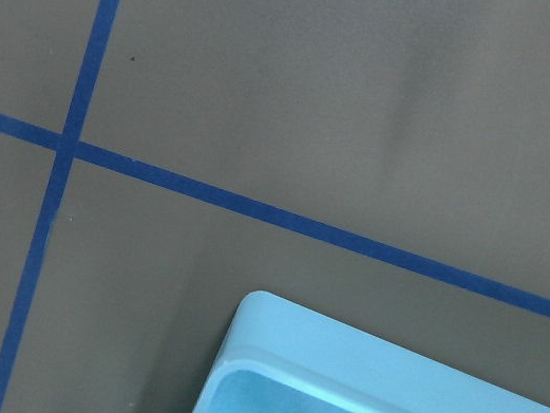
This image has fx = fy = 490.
[request] Is the separation between the surface at (19, 75) and the camera under 6 inches?
[reply] nope
[request] In this picture, how far from the camera is the surface at (108, 54) in inches?
[reply] Looks like 10.9 inches.
[request] Is it the case that the surface at (344, 393) is closer to the camera than the surface at (471, 288)?
[reply] yep
[request] How far is the surface at (108, 54) away from the surface at (193, 229) in inches?
[reply] About 4.5 inches.
[request] Please compute the straight-line distance between the surface at (60, 222) and the surface at (19, 75). Report lengths in inches.
[reply] That's roughly 3.6 inches.
[request] depth of the surface at (193, 229)
Report lengths in inches.
[reply] Looks like 11.6 inches.
[request] Let me know the depth of the surface at (60, 222). Report lengths in inches.
[reply] 11.6 inches, roughly.
